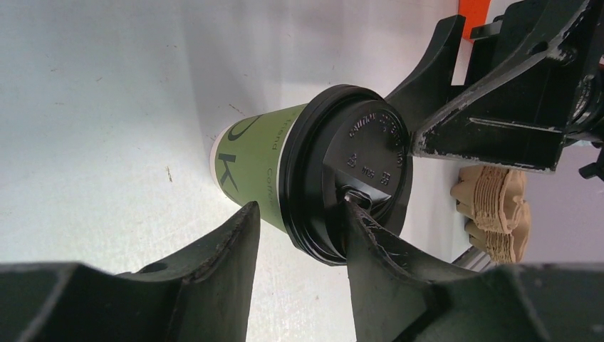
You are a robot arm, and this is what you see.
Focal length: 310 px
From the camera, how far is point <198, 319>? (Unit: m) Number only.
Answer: 0.064
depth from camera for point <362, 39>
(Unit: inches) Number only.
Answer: 12.3
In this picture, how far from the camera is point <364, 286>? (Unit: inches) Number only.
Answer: 3.8
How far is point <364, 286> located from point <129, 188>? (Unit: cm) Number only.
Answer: 15.5
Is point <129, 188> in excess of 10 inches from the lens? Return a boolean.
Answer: false
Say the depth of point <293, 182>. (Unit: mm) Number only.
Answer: 131
